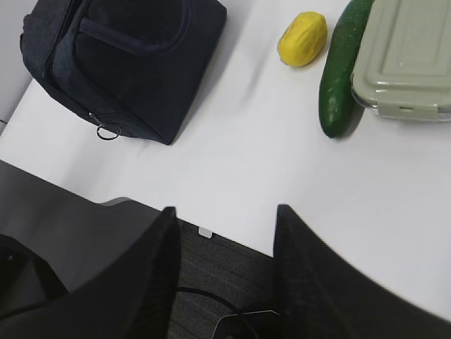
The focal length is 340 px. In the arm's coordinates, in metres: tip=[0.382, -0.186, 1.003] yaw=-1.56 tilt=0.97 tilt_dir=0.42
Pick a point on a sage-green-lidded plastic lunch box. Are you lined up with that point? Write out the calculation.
Sage-green-lidded plastic lunch box: at (402, 75)
Going straight down, the gripper lands at: (352, 280)
Offset right in the image ≈ 0.077 m
Offset up in the image ≈ 0.156 m
Image right, in the arm's axes = (cos(yaw), sin(yaw)) = (cos(-1.56), sin(-1.56)) = (0.011, -1.000)
Image up, in the arm's axes = (-sin(yaw), cos(yaw)) = (1.000, 0.011)
Move = offset right · image right + offset up · image up = 0.077 · (0.011, -1.000) + 0.156 · (1.000, 0.011) = (0.157, -0.075) m
Goal = tip + move = (0.382, -0.186) + (0.157, -0.075) = (0.539, -0.261) m
Length of the move = √(0.157² + (-0.075)²) = 0.174 m
Lined up (within 0.02 m)? 0.174 ≥ 0.02, so no
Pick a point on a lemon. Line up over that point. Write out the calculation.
Lemon: at (303, 40)
Going straight down, the gripper lands at: (352, 280)
Offset right in the image ≈ -0.008 m
Offset up in the image ≈ 0.257 m
Image right, in the arm's axes = (cos(yaw), sin(yaw)) = (cos(-1.56), sin(-1.56)) = (0.011, -1.000)
Image up, in the arm's axes = (-sin(yaw), cos(yaw)) = (1.000, 0.011)
Move = offset right · image right + offset up · image up = -0.008 · (0.011, -1.000) + 0.257 · (1.000, 0.011) = (0.257, 0.011) m
Goal = tip + move = (0.382, -0.186) + (0.257, 0.011) = (0.639, -0.175) m
Length of the move = √(0.257² + 0.011²) = 0.257 m
Lined up to begin with (within 0.02 m)? 0.257 ≥ 0.02, so no
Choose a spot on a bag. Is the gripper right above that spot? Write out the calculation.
Bag: at (124, 63)
Going straight down, the gripper lands at: (352, 280)
Offset right in the image ≈ -0.191 m
Offset up in the image ≈ 0.235 m
Image right, in the arm's axes = (cos(yaw), sin(yaw)) = (cos(-1.56), sin(-1.56)) = (0.011, -1.000)
Image up, in the arm's axes = (-sin(yaw), cos(yaw)) = (1.000, 0.011)
Move = offset right · image right + offset up · image up = -0.191 · (0.011, -1.000) + 0.235 · (1.000, 0.011) = (0.233, 0.194) m
Goal = tip + move = (0.382, -0.186) + (0.233, 0.194) = (0.615, 0.008) m
Length of the move = √(0.233² + 0.194²) = 0.303 m
Lined up (within 0.02 m)? 0.303 ≥ 0.02, so no
